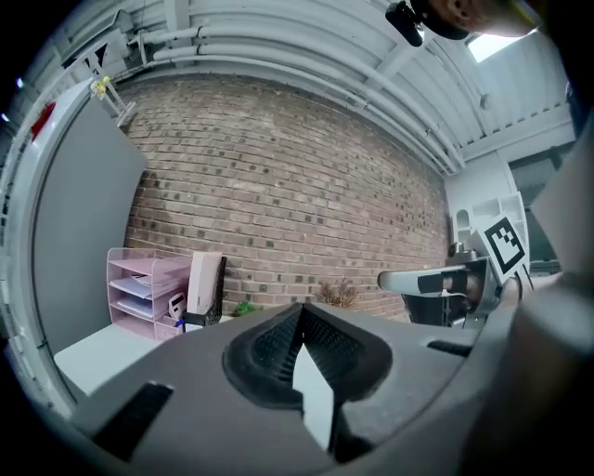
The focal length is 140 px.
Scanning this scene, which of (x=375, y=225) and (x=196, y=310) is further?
(x=375, y=225)

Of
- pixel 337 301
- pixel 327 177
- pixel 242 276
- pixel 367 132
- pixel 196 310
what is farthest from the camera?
pixel 367 132

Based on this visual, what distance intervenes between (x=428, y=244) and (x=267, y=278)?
5.543 ft

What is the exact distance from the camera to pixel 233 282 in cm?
65.6

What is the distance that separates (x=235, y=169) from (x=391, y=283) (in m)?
0.843

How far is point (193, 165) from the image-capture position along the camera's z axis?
634 mm

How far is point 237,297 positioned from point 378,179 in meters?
1.314

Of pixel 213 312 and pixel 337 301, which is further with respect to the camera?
pixel 337 301

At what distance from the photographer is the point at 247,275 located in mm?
680

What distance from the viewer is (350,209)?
35.81 inches

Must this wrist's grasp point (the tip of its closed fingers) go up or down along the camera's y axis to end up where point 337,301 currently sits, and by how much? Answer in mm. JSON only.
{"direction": "down", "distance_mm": 262}

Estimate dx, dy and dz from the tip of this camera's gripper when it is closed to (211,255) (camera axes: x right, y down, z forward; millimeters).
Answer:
(-336, 23, 367)

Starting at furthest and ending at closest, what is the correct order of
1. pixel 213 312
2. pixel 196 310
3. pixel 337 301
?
pixel 337 301, pixel 213 312, pixel 196 310

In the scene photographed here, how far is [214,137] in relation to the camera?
677 millimetres

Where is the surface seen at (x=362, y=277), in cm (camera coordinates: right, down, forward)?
(44.1, 29.3, 89.3)

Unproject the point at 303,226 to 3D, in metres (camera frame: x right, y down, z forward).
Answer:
(0.033, -0.049, 0.797)

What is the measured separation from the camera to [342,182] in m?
0.910

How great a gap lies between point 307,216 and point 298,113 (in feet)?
2.669

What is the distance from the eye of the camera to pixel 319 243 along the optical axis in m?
0.818

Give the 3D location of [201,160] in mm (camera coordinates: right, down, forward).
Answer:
(-548, -424, 649)

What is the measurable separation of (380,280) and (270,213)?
0.672 meters

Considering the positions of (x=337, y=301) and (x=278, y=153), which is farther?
(x=278, y=153)

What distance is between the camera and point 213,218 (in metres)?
0.654

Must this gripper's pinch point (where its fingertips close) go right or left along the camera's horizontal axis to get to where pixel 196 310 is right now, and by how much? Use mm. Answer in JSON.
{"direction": "left", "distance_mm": 342}

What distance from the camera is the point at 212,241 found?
64.3cm

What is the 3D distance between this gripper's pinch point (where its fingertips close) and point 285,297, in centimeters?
68.6

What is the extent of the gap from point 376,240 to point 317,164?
0.685m
